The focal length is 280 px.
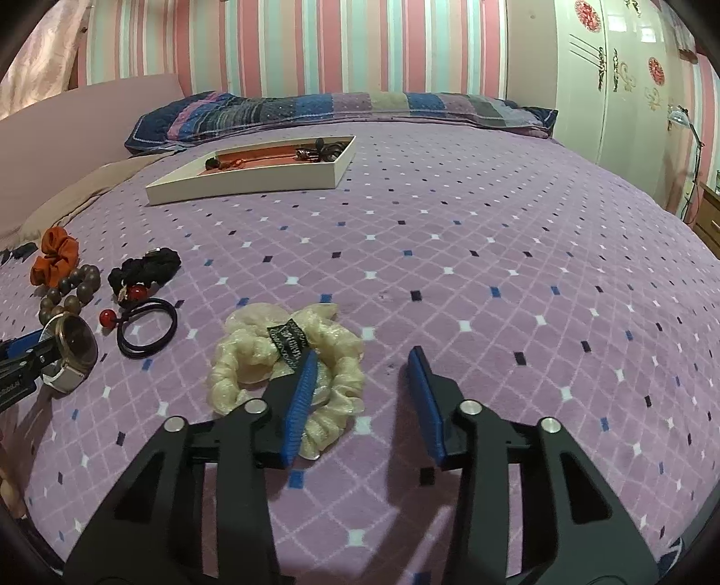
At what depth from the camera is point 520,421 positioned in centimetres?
10.4

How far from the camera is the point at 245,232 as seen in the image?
245 millimetres

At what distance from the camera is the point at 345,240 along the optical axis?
0.730 ft

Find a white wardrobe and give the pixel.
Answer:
[630, 67]

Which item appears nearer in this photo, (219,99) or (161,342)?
(161,342)

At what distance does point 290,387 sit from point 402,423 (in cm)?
5.4

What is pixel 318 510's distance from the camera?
84 mm

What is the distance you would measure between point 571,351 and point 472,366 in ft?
0.22

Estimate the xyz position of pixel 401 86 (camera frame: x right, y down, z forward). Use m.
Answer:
(0.270, -1.291, 1.442)

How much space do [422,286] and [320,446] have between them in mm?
114

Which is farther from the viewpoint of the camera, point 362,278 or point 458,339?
point 362,278

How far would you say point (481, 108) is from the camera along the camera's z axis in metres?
1.06

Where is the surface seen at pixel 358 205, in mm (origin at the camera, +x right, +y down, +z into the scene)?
(0, -85, 284)

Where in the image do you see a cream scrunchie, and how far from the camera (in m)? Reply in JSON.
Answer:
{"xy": [288, 359], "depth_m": 0.114}

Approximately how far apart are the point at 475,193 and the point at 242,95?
1.86 meters

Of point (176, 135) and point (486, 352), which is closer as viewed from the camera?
point (486, 352)

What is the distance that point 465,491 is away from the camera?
0.159 ft

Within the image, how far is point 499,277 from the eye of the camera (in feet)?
0.59

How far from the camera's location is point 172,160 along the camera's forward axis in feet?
2.43
